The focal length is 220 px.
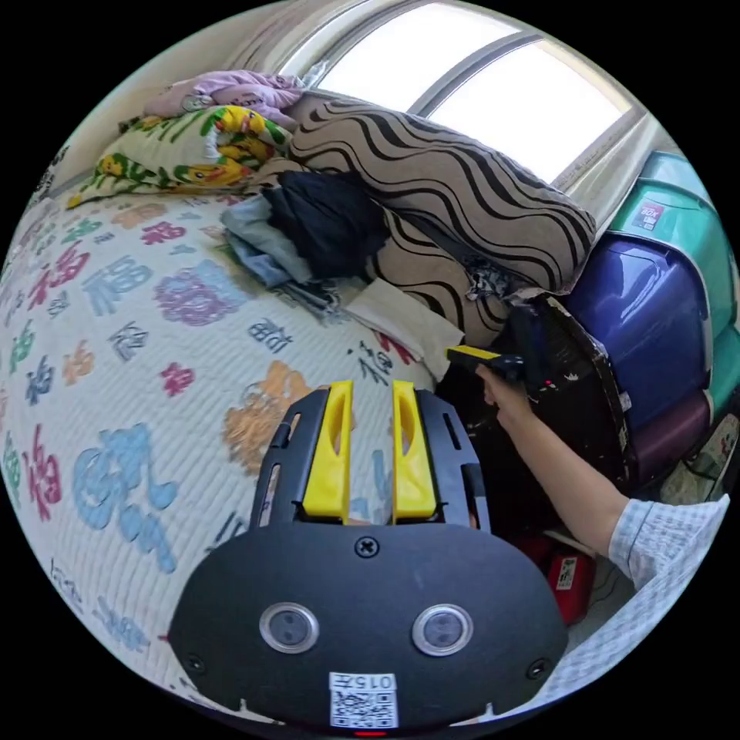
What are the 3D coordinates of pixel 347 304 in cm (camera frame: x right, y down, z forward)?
(-7.0, -19.6, 55.3)

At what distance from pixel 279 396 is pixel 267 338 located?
0.386 feet

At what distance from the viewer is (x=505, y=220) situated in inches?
19.12

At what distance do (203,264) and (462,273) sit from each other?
723 mm

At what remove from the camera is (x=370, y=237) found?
1.810ft

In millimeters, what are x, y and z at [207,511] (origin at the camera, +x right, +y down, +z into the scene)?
(-178, 143, 164)

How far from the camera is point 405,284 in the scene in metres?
0.669

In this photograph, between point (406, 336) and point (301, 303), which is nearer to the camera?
point (301, 303)

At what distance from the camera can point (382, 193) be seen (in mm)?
562

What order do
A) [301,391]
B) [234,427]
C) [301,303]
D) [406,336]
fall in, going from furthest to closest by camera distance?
1. [406,336]
2. [301,303]
3. [301,391]
4. [234,427]

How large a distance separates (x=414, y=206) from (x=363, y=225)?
20.7cm

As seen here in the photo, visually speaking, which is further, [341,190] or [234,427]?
[341,190]

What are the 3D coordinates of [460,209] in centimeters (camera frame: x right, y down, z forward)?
(27.0, -52.3, 51.8)

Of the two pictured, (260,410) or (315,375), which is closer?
(260,410)

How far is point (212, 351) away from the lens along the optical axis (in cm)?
27.4

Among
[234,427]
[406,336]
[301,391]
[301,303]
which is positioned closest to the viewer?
[234,427]

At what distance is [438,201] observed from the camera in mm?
527

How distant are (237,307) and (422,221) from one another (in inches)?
24.08

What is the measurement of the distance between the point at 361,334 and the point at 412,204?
0.483m

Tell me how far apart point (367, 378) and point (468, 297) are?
47.1 centimetres

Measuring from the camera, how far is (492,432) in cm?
47.8

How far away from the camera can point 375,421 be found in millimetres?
383

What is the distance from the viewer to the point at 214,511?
0.169m
